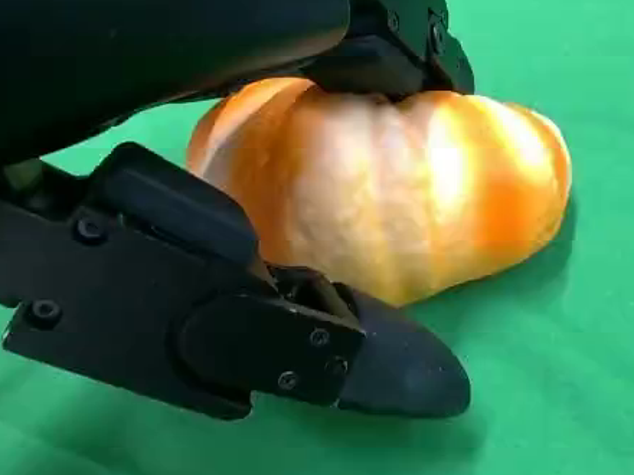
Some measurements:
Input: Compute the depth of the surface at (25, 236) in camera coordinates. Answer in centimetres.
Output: It's 7.5 centimetres away.
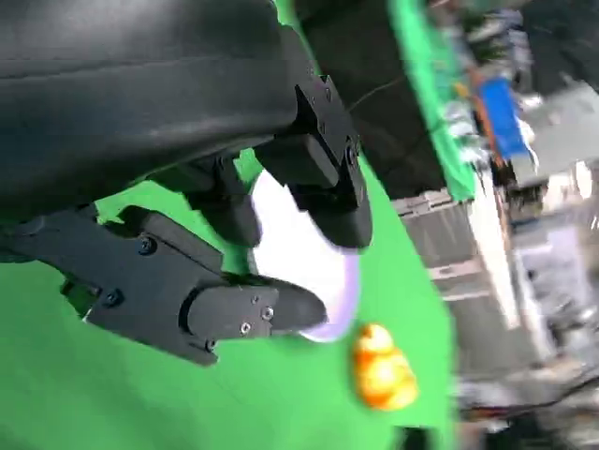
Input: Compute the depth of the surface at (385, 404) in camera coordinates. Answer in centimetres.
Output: It's 42.8 centimetres away.
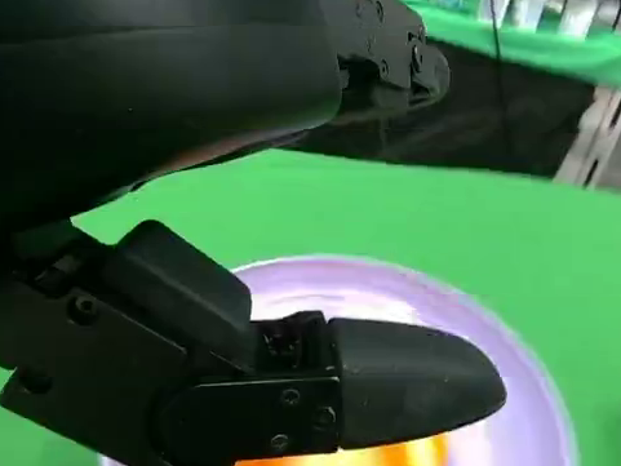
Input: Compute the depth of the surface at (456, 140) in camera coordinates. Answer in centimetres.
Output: It's 94.1 centimetres away.
